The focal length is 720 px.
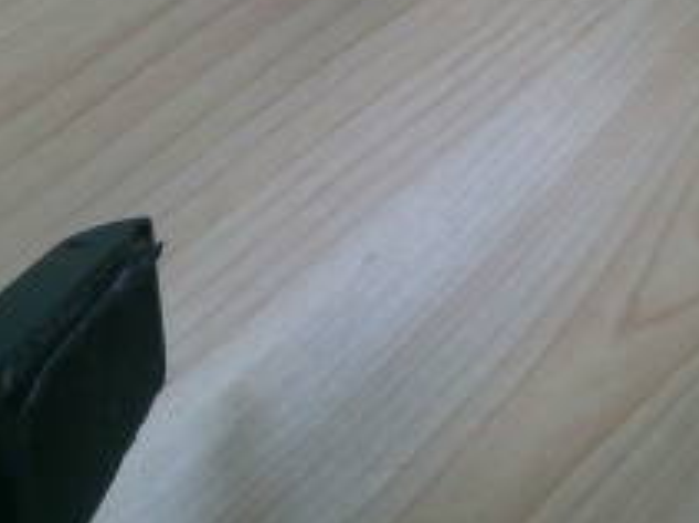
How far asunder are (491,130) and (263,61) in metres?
0.059

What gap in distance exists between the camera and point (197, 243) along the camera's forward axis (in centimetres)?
16.0

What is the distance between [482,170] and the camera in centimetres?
16.8

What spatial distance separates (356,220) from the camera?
16.3 centimetres

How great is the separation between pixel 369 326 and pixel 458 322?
0.063 ft

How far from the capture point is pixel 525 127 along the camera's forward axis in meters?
0.172

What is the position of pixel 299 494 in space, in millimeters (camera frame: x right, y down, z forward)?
(-9, 45, 143)

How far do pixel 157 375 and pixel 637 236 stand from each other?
11.4 cm

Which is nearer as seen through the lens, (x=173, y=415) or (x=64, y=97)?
(x=173, y=415)

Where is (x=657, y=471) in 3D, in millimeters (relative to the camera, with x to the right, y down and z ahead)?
(62, 42, 145)

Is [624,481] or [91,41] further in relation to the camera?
[91,41]

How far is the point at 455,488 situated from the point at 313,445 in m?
0.029

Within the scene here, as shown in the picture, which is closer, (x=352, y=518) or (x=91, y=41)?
(x=352, y=518)

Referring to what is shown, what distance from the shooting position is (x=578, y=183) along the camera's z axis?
167 millimetres

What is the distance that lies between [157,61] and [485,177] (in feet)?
0.278

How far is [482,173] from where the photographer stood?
168 mm

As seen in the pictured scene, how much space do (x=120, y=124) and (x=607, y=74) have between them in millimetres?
121

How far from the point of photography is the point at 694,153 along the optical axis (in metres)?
0.171

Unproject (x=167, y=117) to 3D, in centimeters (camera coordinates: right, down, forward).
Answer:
(-4.3, -3.4, 17.0)

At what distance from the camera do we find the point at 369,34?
0.591 ft

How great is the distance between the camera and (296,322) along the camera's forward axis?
15.4 cm
